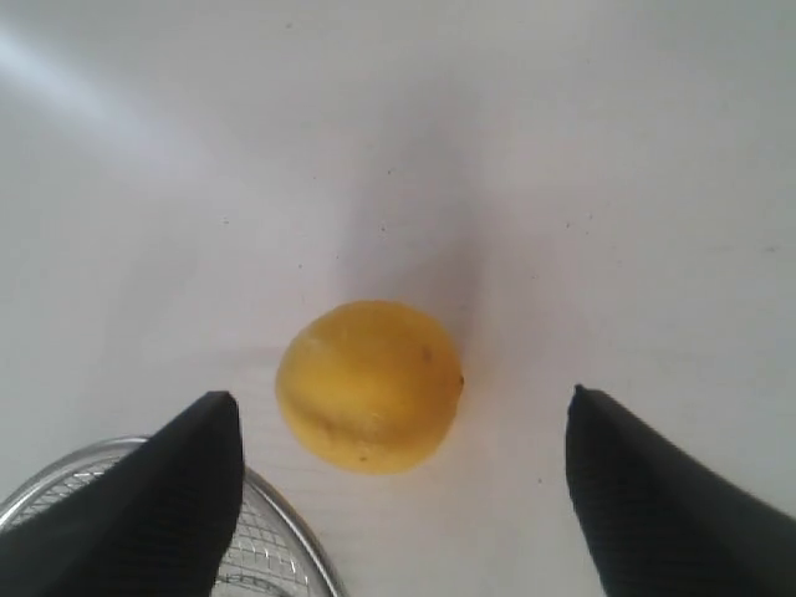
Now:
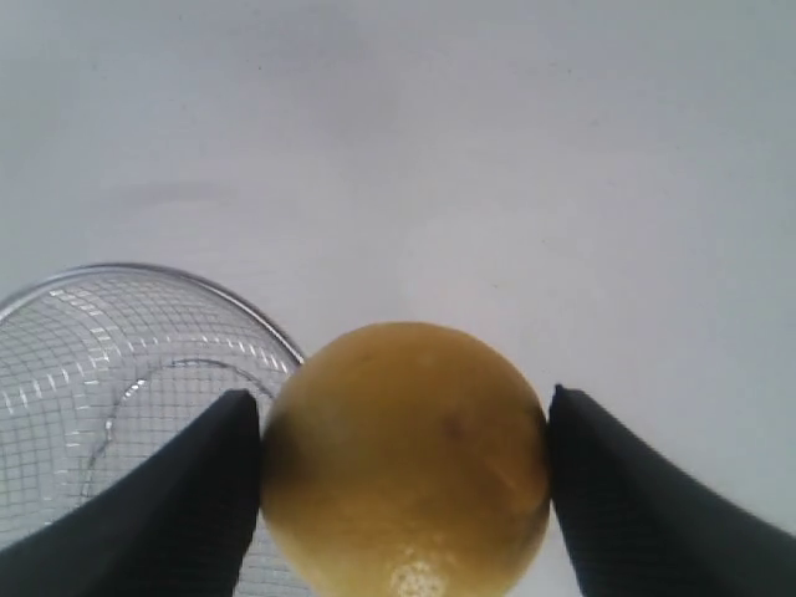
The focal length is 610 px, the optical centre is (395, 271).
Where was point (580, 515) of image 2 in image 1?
on the gripper
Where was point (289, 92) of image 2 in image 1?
[397, 254]
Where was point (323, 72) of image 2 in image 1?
[439, 234]
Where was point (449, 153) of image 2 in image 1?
[587, 340]
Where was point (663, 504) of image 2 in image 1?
on the gripper
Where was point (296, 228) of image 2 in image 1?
hidden
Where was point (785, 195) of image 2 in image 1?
out of view
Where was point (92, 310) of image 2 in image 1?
hidden
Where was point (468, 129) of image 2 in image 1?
[614, 312]
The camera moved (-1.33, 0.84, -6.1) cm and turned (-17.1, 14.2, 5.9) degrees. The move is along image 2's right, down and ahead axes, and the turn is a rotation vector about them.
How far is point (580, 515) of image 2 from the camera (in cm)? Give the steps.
In image 1: it moves with the camera, so can't triangulate
Depth ≈ 10.1 cm
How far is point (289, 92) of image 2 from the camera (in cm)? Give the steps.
In image 1: (397, 254)
Lens distortion: small
With the camera's turn undone = (397, 254) rotated by (17.1, -14.2, -5.9) degrees = (226, 68)
Shift in x = 226 − 289 = -63 px
Pixels from centre = 226 − 395 = -169 px
Depth = (focal length × move right − pixels from centre × move ahead) / shift = (610 × (-1.33) − (-169) × (-6.1)) / (-63) = (-811.3 − 1030.9) / (-63) = -1842.2 / (-63) = 29.2 cm
